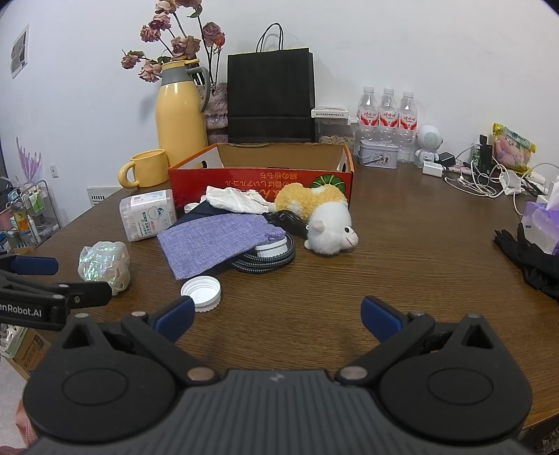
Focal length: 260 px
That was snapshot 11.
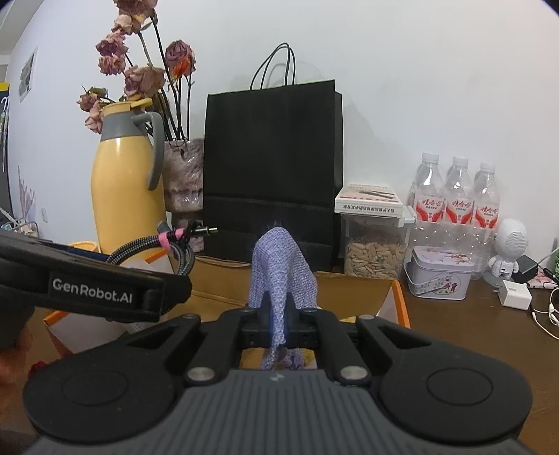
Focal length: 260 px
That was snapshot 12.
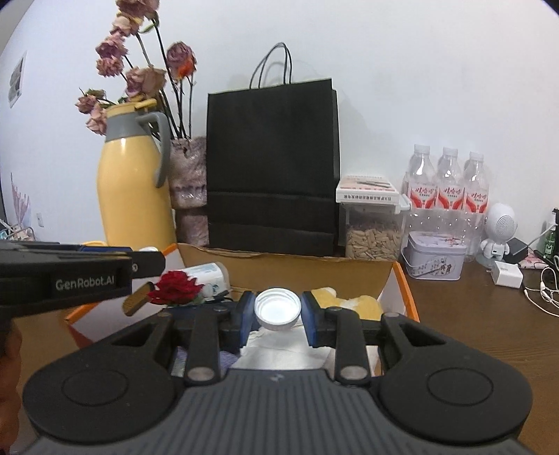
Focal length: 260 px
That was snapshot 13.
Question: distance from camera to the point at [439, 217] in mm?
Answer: 438 mm

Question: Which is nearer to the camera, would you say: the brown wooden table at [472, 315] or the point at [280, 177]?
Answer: the brown wooden table at [472, 315]

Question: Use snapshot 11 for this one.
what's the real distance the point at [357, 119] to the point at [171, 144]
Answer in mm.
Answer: 507 mm

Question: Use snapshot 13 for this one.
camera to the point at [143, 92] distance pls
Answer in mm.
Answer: 389 mm

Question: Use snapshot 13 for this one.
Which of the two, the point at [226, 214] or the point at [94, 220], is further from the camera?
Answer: the point at [94, 220]

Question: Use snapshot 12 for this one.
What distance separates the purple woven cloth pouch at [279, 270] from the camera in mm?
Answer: 120 mm

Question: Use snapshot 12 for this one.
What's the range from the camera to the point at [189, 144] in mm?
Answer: 468 mm

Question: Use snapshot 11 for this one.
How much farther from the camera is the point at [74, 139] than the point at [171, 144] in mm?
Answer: 414 mm

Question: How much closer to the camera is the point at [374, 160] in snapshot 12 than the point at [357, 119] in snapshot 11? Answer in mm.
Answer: 178 mm

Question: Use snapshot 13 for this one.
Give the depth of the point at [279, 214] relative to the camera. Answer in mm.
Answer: 473 mm

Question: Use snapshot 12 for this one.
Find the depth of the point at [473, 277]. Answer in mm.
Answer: 406 mm

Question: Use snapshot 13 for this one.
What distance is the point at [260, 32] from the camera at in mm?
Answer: 466 mm

